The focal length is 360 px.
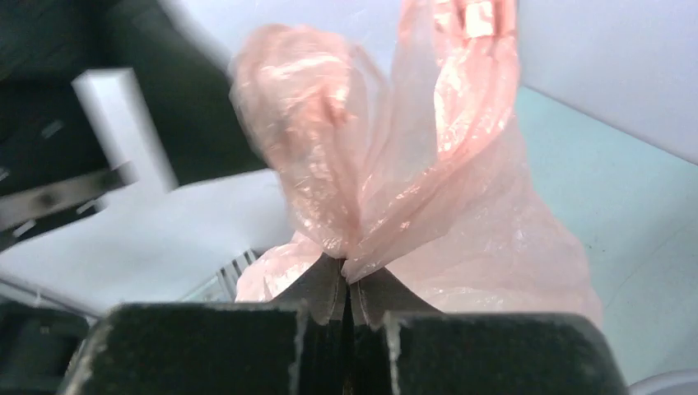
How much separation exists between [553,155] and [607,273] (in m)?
0.257

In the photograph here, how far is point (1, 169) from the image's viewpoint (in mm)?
113

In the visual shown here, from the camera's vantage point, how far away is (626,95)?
25.20 inches

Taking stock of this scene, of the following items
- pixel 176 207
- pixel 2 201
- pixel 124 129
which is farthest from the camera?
pixel 176 207

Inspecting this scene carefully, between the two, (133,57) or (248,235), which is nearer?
(133,57)

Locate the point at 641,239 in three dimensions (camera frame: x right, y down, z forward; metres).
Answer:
(0.465, 0.068, 0.563)

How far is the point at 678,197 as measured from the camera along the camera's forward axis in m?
0.587

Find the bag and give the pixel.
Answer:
[395,164]

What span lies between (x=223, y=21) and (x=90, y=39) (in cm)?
42.0

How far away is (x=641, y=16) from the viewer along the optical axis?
0.550 metres

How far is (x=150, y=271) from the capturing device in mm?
677

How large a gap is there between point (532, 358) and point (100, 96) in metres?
0.576

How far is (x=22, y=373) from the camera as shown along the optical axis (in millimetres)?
342

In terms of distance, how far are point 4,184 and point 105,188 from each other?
2.9 cm

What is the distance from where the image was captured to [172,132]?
0.134 meters

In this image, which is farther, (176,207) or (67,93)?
(176,207)

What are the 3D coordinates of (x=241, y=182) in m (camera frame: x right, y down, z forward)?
(-0.207, -0.029, 0.664)

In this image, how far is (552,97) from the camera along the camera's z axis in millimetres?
788
